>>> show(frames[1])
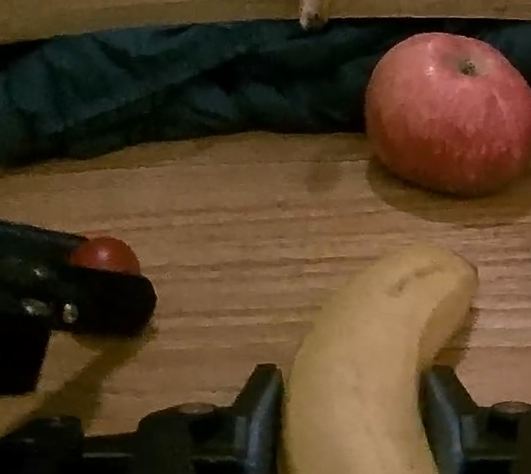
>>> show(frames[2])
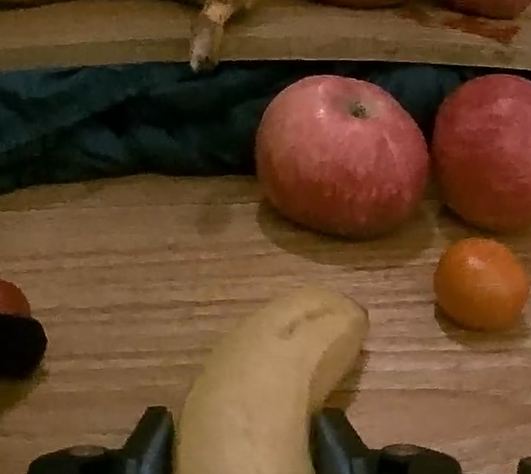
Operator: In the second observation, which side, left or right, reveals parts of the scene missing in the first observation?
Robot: right
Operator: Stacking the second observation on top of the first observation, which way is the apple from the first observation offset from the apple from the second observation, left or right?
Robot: right
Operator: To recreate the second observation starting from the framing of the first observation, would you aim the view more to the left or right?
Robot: right
